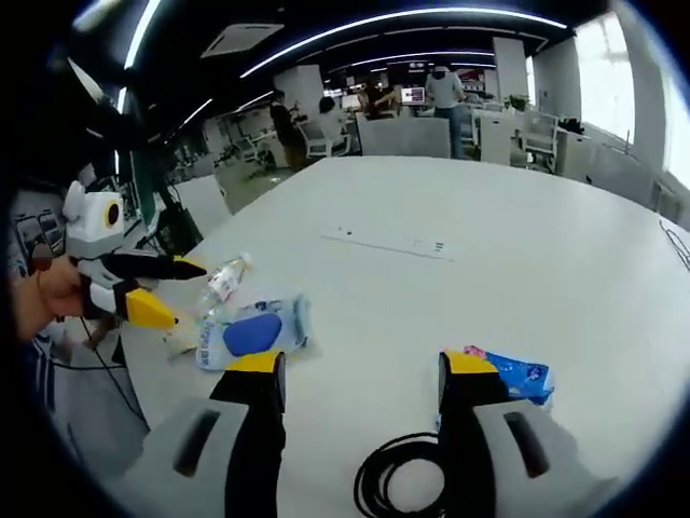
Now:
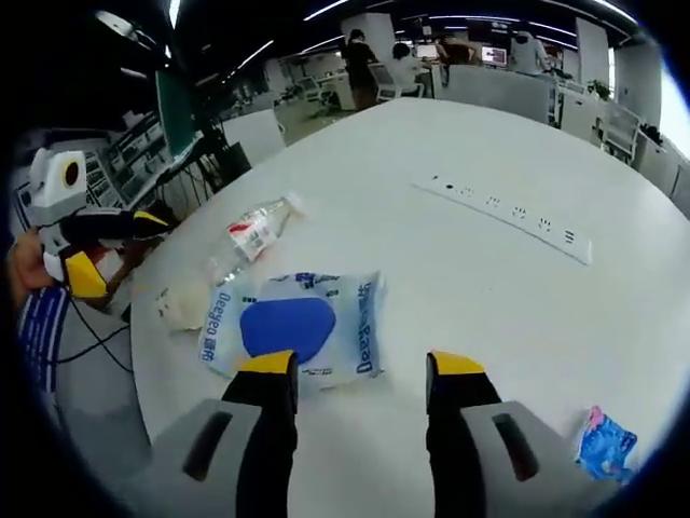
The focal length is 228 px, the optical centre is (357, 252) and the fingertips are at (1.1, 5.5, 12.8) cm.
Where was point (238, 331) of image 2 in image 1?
[223, 344]
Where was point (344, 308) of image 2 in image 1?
[286, 315]
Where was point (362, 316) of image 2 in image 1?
[296, 316]
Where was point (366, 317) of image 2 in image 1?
[297, 316]
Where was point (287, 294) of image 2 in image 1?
[251, 314]
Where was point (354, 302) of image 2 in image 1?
[291, 311]
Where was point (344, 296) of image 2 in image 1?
[285, 309]
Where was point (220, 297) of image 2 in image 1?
[207, 325]
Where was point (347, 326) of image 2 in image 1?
[289, 324]
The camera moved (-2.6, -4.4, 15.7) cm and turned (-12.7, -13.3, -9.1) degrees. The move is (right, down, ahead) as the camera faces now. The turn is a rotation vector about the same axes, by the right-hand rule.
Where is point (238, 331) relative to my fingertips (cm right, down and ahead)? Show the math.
In image 1: (223, 344)
Lens distortion: too large to triangulate
Estimated depth: about 21.9 cm
Right of the camera: about -13.3 cm
Down from the camera: about 8.9 cm
Offset = (right, down, depth) - fingertips = (-13.3, 8.9, 21.9) - (1.1, 5.5, 12.8) = (-14.4, 3.4, 9.1) cm
Between the fingers? no
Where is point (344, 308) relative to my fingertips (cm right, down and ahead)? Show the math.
In image 1: (286, 315)
Lens distortion: too large to triangulate
Estimated depth: about 21.2 cm
Right of the camera = (x - centre x) * depth / focal length = (344 - 357) * 21.2 / 228 = -1.2 cm
Down from the camera = (y - centre y) * depth / focal length = (308 - 252) * 21.2 / 228 = 5.2 cm
Offset = (right, down, depth) - fingertips = (-1.2, 5.2, 21.2) - (1.1, 5.5, 12.8) = (-2.3, -0.3, 8.4) cm
Between the fingers? no
